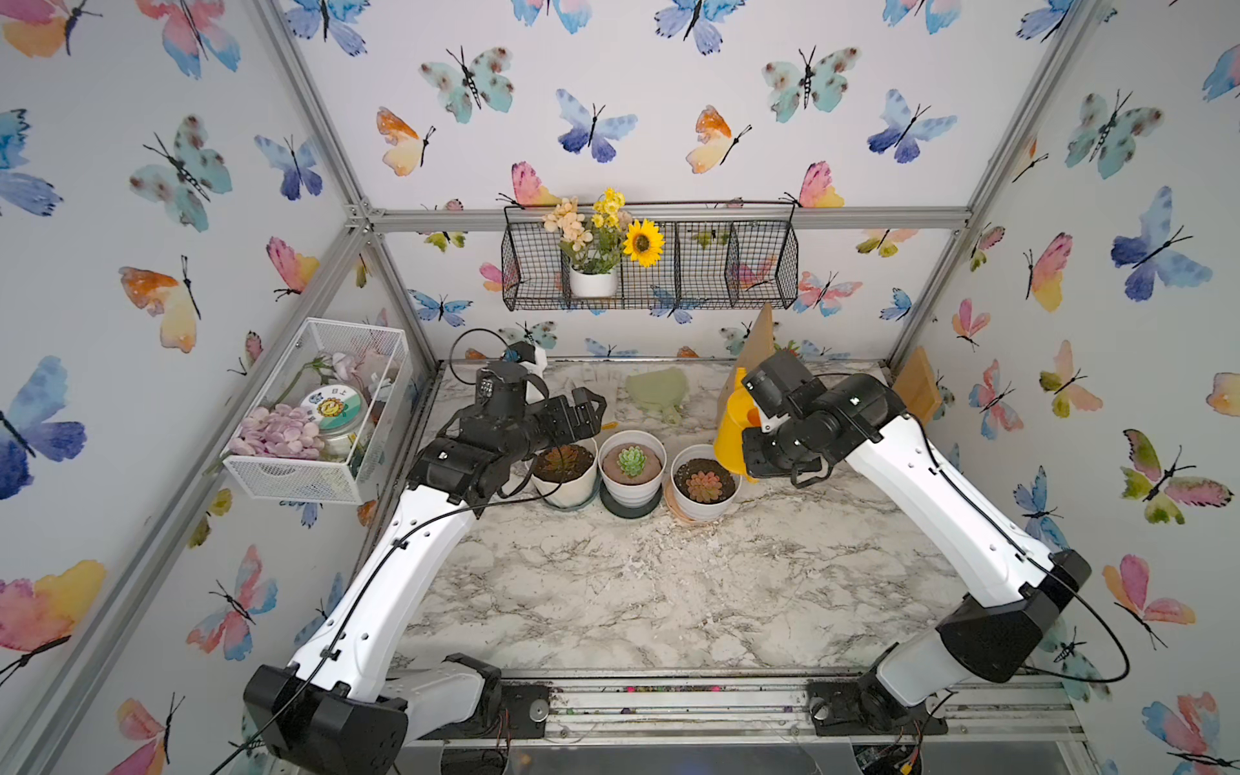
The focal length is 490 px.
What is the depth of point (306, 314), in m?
0.76
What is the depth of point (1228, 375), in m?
0.55
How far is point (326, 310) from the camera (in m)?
0.81
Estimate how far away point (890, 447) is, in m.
0.46
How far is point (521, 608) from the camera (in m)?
0.85
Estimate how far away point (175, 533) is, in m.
0.53
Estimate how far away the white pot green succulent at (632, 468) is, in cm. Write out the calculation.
Real size ~ 15.2 cm
Endpoints: (632, 429), (632, 507)
Apparent size = 507 - 429 = 78 px
Distance from the camera = focal length * real size / apparent size = 490 * 15.2 / 78 = 95.5 cm
